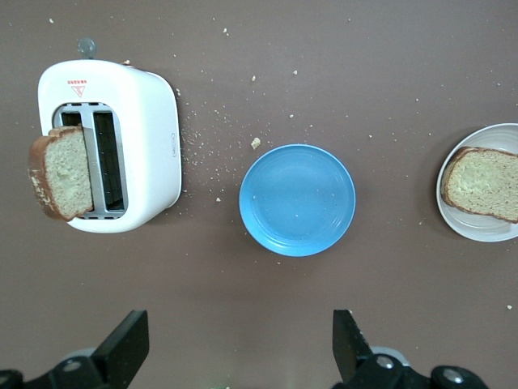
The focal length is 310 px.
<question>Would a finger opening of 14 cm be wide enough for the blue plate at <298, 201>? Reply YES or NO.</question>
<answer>NO</answer>
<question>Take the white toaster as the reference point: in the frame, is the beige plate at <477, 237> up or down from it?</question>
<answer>Down</answer>
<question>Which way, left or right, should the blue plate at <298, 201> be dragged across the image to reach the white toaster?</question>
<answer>Left</answer>
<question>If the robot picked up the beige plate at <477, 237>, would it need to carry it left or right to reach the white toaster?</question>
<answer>Left</answer>
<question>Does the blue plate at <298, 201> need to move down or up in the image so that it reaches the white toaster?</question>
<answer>Up</answer>
